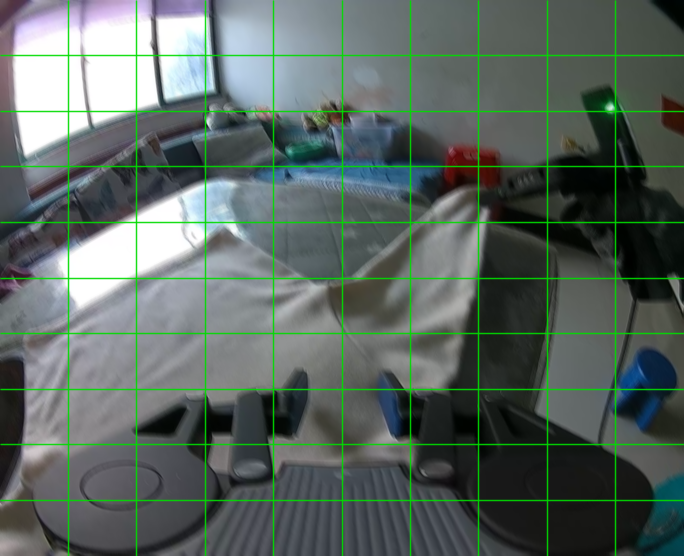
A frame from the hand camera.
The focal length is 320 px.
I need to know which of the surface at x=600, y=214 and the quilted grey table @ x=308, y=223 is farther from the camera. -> The quilted grey table @ x=308, y=223, I'd say.
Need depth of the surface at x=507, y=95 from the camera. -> It's 55.5 inches away.
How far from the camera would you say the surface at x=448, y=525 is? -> I'd say 1.9 inches.
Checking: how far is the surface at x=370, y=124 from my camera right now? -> Looks like 71.8 inches.
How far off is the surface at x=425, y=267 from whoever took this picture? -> Estimated at 11.0 inches.
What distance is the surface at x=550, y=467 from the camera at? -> About 2.1 inches.
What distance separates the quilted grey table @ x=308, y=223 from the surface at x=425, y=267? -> About 6.9 inches apart.
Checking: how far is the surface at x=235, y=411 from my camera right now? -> Close to 3.5 inches.
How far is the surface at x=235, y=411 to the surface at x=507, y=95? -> About 81.9 inches, straight-line.
